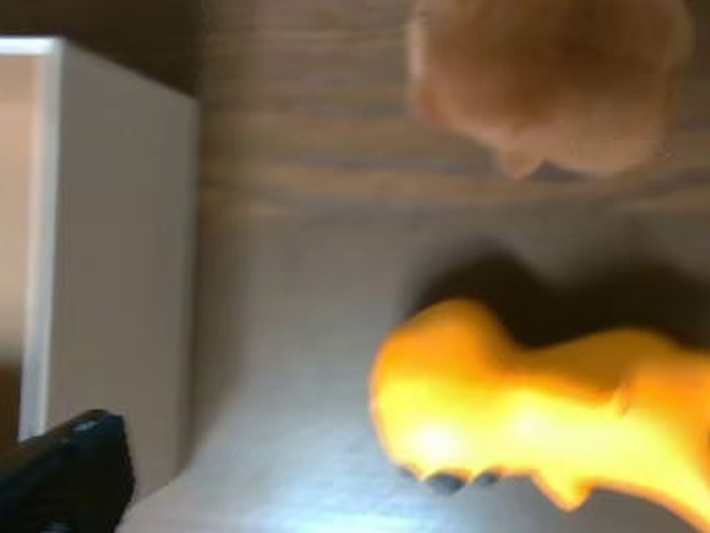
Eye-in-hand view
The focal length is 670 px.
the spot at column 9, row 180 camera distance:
36 cm
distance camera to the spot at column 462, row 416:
24 cm
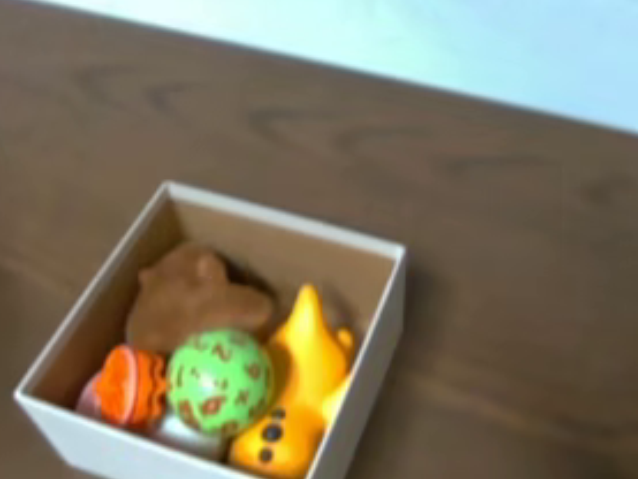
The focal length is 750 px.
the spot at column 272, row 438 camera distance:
45 cm
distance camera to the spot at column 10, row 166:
72 cm
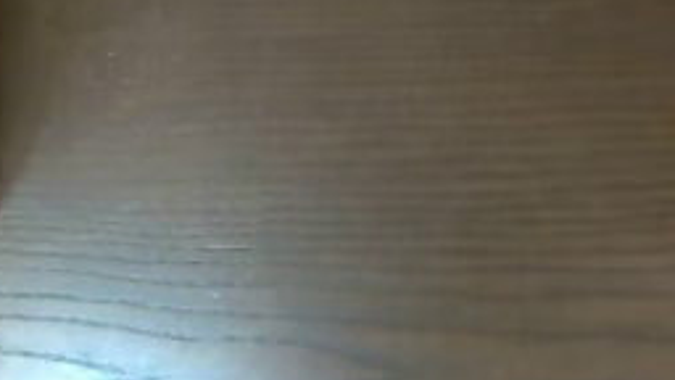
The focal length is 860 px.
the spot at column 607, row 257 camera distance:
31 cm
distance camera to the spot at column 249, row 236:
30 cm
